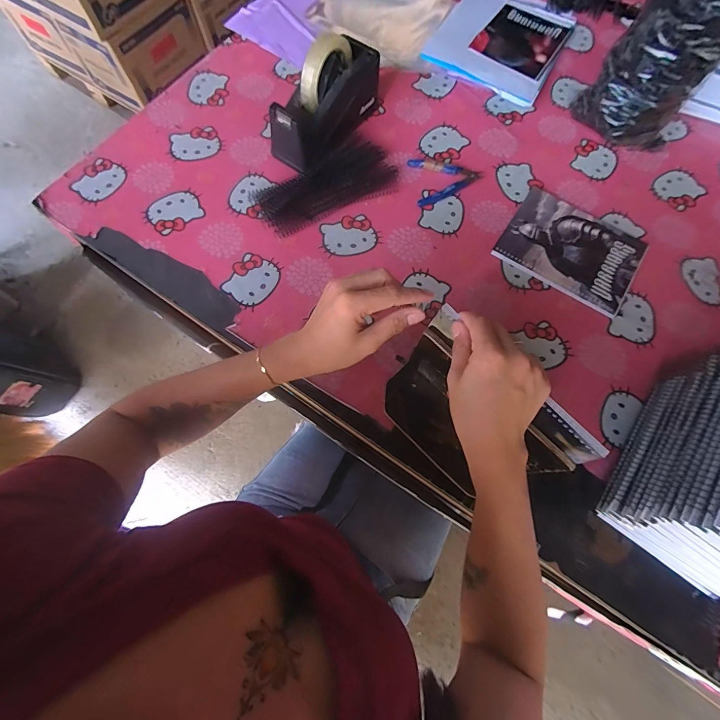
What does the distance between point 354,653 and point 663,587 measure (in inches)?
16.45

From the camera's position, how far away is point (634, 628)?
433 mm

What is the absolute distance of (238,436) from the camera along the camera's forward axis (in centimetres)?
135.1

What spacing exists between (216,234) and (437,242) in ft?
1.141

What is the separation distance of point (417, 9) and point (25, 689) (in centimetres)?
106.6

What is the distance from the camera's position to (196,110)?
67.1 cm

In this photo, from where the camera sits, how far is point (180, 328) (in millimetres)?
546

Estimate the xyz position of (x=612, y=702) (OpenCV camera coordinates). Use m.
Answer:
(0.825, 1.119, 1.203)

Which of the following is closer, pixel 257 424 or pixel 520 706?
pixel 520 706

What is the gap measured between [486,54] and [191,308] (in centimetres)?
71.7

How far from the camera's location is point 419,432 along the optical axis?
19.03 inches

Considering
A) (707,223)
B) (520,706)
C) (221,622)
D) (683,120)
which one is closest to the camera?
(221,622)

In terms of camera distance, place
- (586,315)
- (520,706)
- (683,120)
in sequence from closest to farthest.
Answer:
(520,706) < (586,315) < (683,120)

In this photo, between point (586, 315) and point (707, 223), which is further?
point (707, 223)

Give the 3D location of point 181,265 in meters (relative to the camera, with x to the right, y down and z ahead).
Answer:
(-0.269, -0.143, 0.556)

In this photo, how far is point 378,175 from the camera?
2.012 ft

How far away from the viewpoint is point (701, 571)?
412 mm

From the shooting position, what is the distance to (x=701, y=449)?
0.358 meters

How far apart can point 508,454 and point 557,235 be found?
16.85 inches

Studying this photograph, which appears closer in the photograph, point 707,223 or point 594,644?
point 707,223

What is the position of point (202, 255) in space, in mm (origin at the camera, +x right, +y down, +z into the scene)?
(-241, -160, 565)

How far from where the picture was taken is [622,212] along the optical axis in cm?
60.9

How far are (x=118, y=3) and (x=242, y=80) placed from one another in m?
1.358
